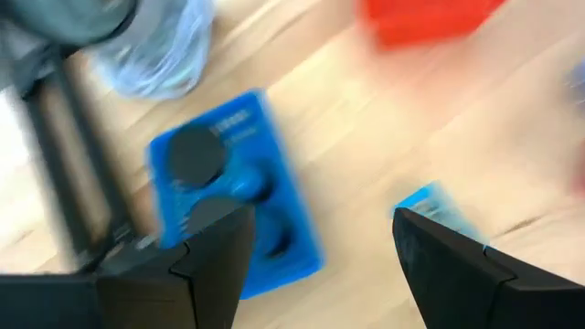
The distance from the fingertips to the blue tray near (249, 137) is 6.2 in.
